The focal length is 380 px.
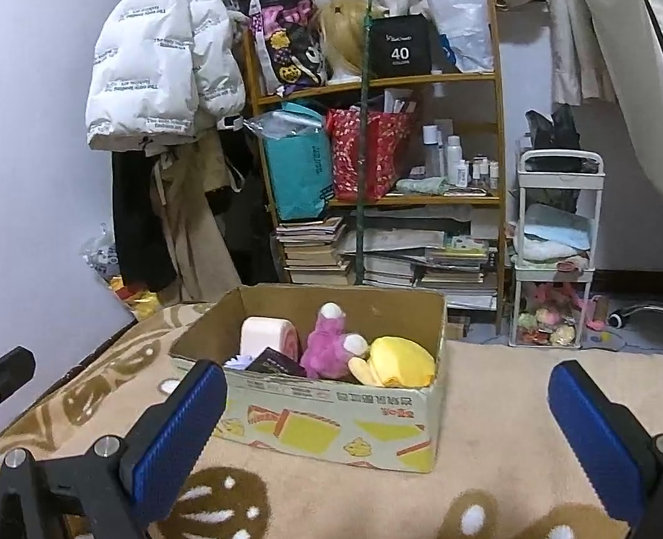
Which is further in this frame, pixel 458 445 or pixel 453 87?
pixel 453 87

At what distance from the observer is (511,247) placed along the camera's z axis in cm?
90.3

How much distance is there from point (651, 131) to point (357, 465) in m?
0.800

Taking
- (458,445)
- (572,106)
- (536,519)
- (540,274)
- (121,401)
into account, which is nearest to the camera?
(536,519)

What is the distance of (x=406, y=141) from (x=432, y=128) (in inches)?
3.61

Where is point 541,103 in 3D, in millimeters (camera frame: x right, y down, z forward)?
(641, -522, 989)

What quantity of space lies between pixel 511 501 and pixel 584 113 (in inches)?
45.00

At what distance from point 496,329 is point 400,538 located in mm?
937

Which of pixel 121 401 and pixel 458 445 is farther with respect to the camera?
pixel 121 401

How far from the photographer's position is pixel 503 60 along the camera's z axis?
98.5 cm

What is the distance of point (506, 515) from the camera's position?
0.246m

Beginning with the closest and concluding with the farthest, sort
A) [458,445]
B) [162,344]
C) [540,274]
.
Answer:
[458,445] < [162,344] < [540,274]

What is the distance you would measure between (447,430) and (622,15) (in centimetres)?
79.4

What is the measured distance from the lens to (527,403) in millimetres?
348

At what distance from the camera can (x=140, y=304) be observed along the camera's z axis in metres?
1.214

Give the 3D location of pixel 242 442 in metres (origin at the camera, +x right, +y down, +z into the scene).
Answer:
(-0.096, 0.177, 0.363)

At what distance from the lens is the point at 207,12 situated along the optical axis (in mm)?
859

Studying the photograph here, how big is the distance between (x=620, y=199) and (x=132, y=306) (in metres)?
1.706

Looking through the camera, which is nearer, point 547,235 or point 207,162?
point 547,235

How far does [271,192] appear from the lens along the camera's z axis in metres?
1.124

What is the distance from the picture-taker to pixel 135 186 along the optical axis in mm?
1044

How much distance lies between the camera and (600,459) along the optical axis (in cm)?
6.4

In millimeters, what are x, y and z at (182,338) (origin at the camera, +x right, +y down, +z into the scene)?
(-150, 69, 360)
